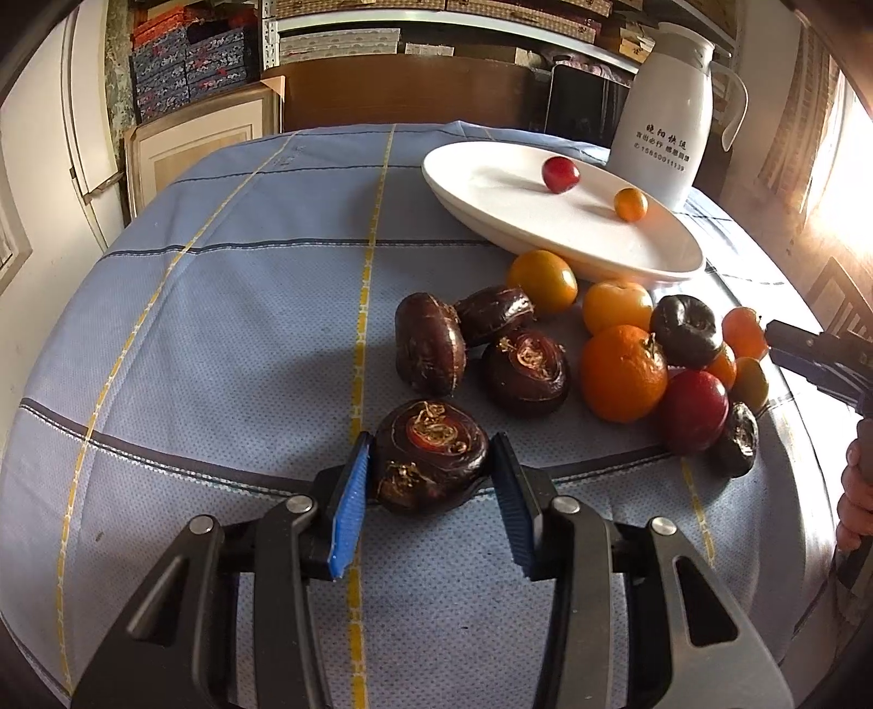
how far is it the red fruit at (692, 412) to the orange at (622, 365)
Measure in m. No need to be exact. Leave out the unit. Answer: 0.04
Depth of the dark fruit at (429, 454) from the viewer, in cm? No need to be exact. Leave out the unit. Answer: 10
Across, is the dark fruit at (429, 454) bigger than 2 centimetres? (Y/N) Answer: Y
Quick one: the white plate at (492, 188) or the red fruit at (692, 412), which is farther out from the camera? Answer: white plate
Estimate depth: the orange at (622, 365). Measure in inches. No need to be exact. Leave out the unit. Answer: 5
